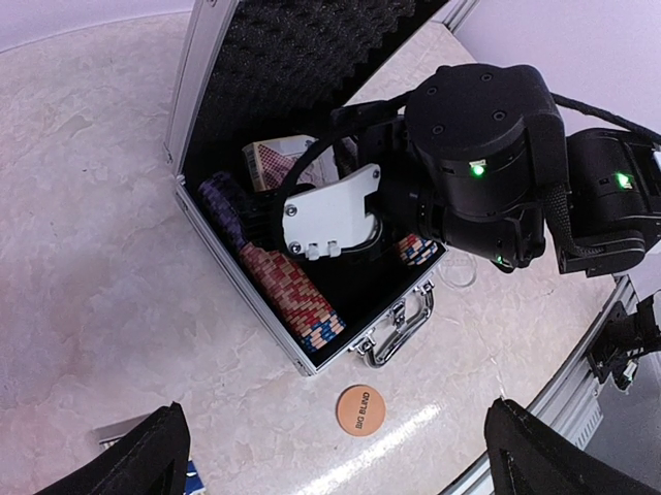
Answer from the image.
Q: remaining gripper advance to the case seen at <264, 66>, in meters? A rough figure will do.
A: around 0.21 metres
Q: The case seen at <264, 66>, left or right of the fingertips, and how much, in meters? A rough figure will do.
A: 0.05 metres left
Q: wrist camera vertical offset from the gripper's centerline to the case seen at <264, 66>
(Unit: meters) A rough figure will do.
A: 0.10 metres up
